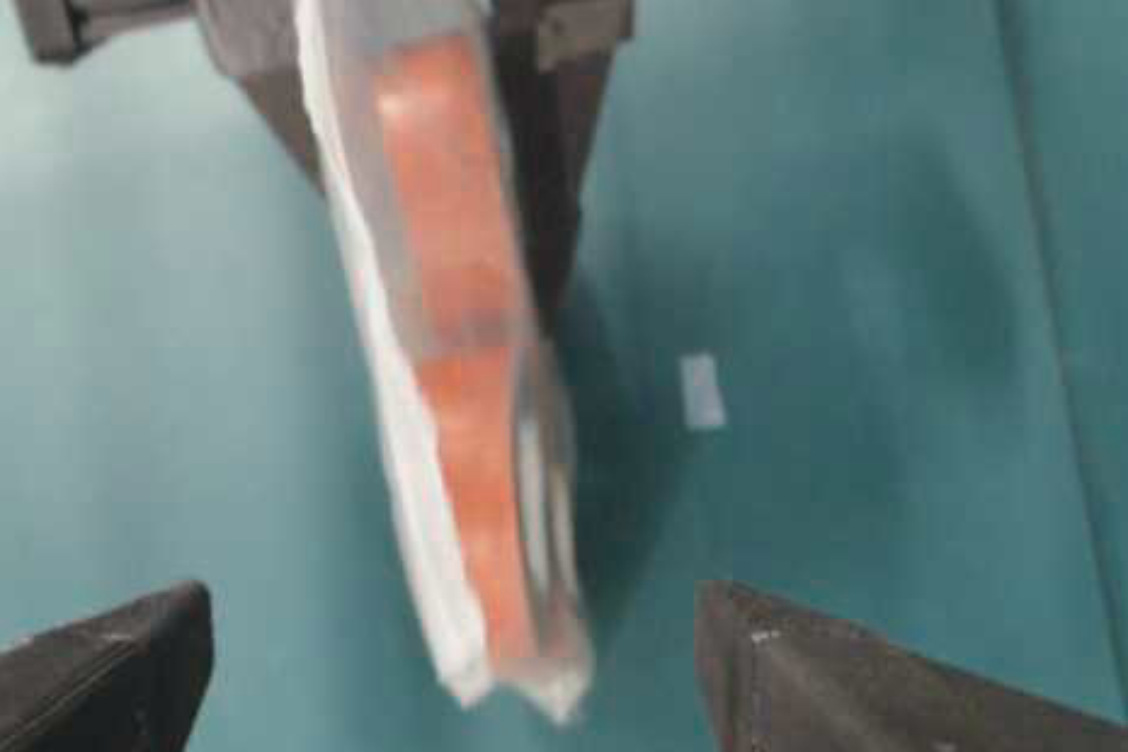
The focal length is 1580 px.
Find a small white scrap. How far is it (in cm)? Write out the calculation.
Pixel: (704, 391)
Edges: (695, 355), (707, 429)
Size in pixels = sqrt((707 - 695)^2 + (429 - 355)^2) = 75 px
True size: about 1.9 cm
Distance = focal length * true size / size in pixels = 1580 * 1.9 / 75 = 40.0 cm
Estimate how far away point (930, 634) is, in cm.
37.4
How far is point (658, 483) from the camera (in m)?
0.389
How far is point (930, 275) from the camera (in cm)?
38.6
